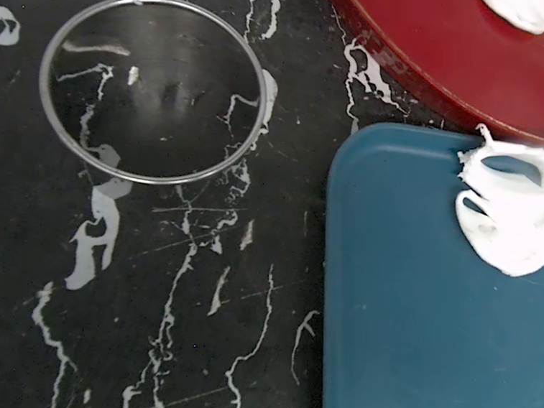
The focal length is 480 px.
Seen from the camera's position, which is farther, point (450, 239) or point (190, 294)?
point (450, 239)

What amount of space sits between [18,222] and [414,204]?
0.155 m

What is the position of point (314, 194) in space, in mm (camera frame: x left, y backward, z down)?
(-21, -227, -4)

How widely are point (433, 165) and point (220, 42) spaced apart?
0.380 ft

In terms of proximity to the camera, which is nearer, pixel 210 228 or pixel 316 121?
pixel 210 228

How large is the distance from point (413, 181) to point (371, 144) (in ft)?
0.090

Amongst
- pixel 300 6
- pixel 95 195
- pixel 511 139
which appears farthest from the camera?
pixel 300 6

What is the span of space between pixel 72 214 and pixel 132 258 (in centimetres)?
2.6

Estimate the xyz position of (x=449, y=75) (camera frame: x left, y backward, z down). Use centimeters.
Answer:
(-10.0, -25.8, -6.9)

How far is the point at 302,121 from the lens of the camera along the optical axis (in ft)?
0.778

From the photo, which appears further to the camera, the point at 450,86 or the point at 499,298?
the point at 450,86

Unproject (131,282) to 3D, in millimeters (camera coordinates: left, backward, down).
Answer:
(48, -205, 27)

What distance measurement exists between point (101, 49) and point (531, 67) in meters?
0.233

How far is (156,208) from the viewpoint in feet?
0.703

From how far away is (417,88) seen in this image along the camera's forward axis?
0.240m

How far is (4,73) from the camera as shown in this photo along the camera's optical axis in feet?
0.725

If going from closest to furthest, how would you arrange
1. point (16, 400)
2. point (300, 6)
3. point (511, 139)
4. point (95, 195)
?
point (16, 400)
point (95, 195)
point (511, 139)
point (300, 6)

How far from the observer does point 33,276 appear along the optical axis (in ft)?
0.660

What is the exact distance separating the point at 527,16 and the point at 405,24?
9.2 centimetres

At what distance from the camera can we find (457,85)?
10.12 inches

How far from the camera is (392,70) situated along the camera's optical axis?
24.6 cm

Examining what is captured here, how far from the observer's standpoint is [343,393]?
0.655ft

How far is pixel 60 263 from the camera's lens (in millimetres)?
203
